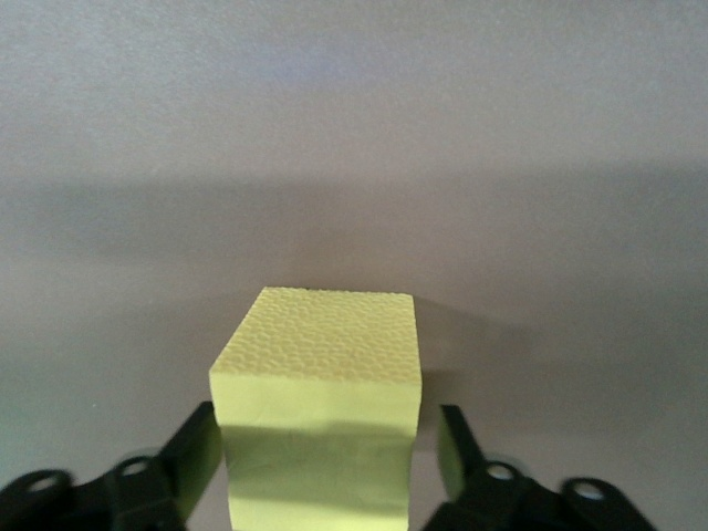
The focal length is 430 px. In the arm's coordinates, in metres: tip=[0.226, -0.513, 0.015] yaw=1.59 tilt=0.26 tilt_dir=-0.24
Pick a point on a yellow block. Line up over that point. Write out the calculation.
Yellow block: pixel (321, 376)
Going straight down, the gripper lands at: (330, 432)
Gap right in the image ≈ 0.004 m
Gap up in the image ≈ 0.046 m
Image right, in the arm's axes = (cos(yaw), sin(yaw)) = (cos(1.59), sin(1.59)) = (-0.019, 1.000)
Image up, in the arm's axes = (-sin(yaw), cos(yaw)) = (-1.000, -0.019)
Move = gap right × image right + gap up × image up = 0.004 × (-0.019, 1.000) + 0.046 × (-1.000, -0.019) = (-0.046, 0.003) m
Goal = tip + move = (0.226, -0.513) + (-0.046, 0.003) = (0.180, -0.510) m
Distance to move = √((-0.046)² + 0.003²) = 0.046 m
Lined up before moving (within 0.02 m)? 0.046 ≥ 0.02, so no
